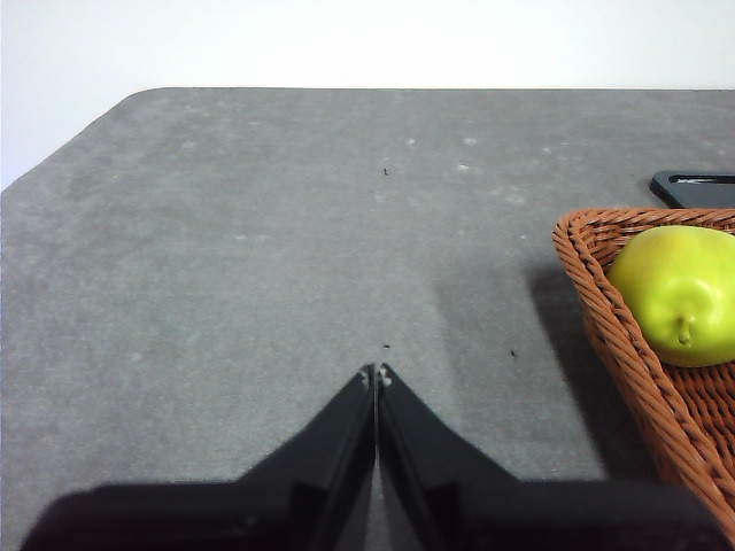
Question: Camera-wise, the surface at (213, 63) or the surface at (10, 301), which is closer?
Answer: The surface at (10, 301).

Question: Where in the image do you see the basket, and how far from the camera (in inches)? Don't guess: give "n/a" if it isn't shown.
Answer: (597, 310), 9 inches

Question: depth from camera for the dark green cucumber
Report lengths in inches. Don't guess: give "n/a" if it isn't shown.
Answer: n/a

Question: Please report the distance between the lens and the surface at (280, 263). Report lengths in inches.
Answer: 15 inches.

